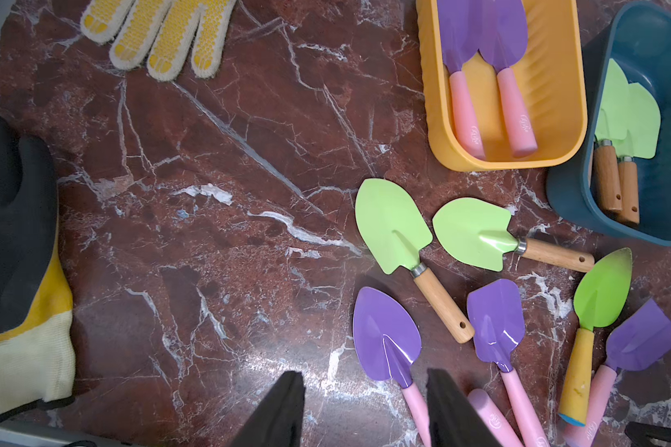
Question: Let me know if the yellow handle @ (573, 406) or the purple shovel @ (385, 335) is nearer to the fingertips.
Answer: The purple shovel.

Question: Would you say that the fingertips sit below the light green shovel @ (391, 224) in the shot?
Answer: Yes.

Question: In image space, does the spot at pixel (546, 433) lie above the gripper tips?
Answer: No.

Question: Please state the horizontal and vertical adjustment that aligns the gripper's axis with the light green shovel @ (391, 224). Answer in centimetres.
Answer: Right: 3.1 centimetres, down: 4.7 centimetres.

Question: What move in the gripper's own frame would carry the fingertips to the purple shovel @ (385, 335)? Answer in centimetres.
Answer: Right: 2.4 centimetres, down: 14.3 centimetres, forward: 15.5 centimetres.

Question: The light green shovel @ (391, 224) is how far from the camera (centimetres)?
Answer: 30.9 centimetres.

